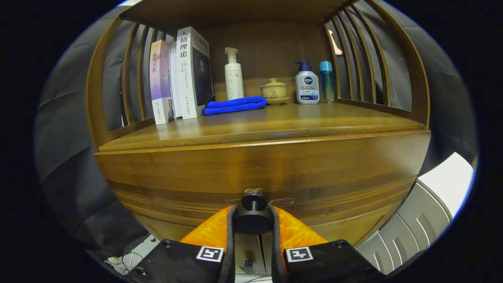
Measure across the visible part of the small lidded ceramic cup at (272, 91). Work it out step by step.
Real size ~ 6.8 cm
Edges: (260, 93), (287, 90)
Size in pixels = sqrt((287 - 260)**2 + (93 - 90)**2) = 27 px
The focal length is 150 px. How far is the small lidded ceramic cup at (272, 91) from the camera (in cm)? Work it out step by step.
Distance = focal length * real size / size in pixels = 150 * 6.8 / 27 = 37.8 cm
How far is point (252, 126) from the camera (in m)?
0.159
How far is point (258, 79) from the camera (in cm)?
42.5
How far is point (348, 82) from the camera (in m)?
0.324
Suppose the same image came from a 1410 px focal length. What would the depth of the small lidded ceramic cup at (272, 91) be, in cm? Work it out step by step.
Distance = focal length * real size / size in pixels = 1410 * 6.8 / 27 = 355.1 cm
